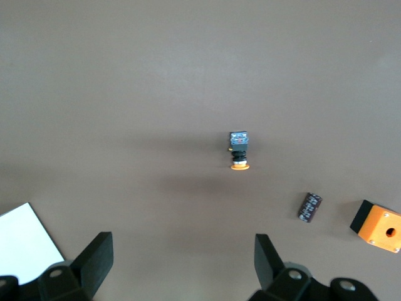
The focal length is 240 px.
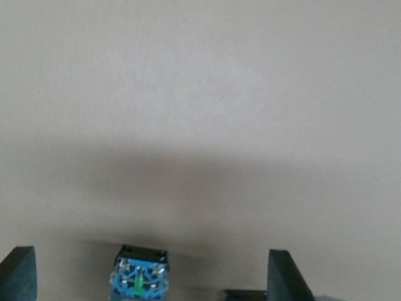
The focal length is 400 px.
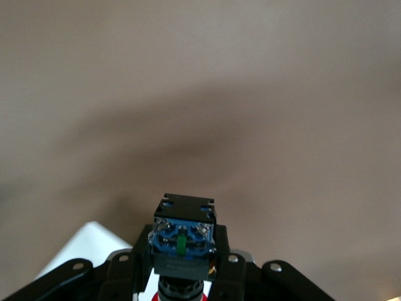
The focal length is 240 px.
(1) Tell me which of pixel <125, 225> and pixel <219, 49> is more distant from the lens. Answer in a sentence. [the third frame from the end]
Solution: It would be pixel <125, 225>.
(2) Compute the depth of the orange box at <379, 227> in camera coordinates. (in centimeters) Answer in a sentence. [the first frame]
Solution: The camera is 50 cm from the orange box at <379, 227>.
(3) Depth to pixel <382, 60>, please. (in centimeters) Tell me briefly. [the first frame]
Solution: About 49 cm.
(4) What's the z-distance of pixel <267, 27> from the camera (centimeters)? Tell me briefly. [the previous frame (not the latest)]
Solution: Close to 28 cm.
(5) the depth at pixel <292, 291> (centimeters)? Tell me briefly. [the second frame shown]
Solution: 12 cm from the camera.
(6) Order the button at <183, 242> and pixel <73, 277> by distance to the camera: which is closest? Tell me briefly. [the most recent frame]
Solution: Pixel <73, 277>, I think.
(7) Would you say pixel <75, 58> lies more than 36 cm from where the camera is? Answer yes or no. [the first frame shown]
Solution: Yes
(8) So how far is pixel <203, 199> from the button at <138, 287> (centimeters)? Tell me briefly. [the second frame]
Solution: Somewhere around 7 cm.
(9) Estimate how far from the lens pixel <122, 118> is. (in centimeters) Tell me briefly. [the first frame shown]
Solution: Roughly 52 cm from the viewpoint.
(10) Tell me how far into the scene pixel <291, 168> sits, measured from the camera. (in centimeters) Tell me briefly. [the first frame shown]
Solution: Around 54 cm.
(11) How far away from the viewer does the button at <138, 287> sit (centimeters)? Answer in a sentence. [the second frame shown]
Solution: Its depth is about 26 cm.
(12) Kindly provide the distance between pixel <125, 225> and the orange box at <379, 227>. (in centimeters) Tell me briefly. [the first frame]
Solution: 55 cm
